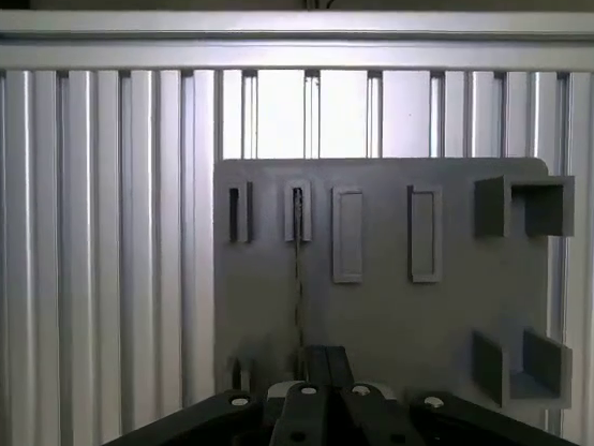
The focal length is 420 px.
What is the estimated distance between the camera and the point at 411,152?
269 mm

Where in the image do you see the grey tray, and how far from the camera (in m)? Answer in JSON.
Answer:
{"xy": [390, 321], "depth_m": 0.261}

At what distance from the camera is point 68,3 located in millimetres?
1125

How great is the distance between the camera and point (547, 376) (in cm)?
23.8

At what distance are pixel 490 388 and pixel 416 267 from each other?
8.0 cm

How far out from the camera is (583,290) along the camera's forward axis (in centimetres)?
27.2

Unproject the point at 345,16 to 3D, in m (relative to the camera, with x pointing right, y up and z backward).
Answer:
(0.031, 0.130, -0.267)

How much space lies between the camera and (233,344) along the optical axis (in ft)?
0.860

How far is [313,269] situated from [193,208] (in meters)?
0.086

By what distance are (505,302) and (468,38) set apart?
0.557 feet

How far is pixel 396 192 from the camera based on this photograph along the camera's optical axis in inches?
10.28

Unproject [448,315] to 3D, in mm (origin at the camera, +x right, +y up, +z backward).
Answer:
(94, -58, -261)

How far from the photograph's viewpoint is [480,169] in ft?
0.860

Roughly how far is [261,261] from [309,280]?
32mm

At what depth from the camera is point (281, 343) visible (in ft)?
0.858
